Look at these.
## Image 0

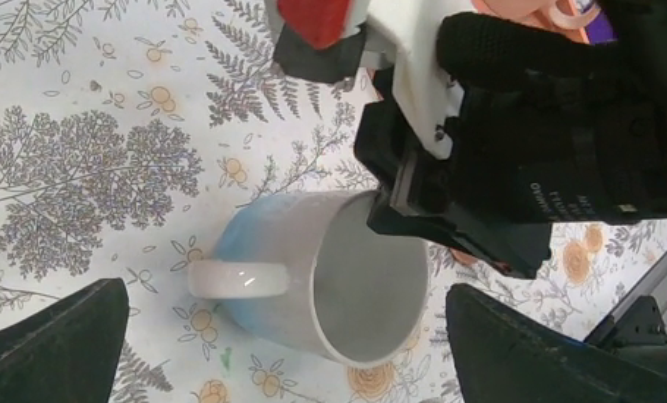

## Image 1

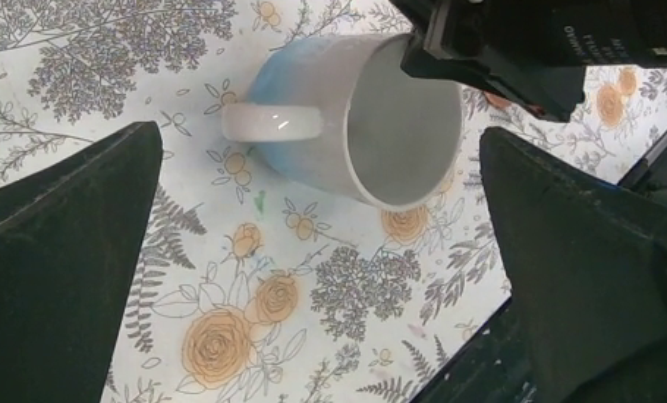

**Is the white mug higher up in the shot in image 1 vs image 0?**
yes

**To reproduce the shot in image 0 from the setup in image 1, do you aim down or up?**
up

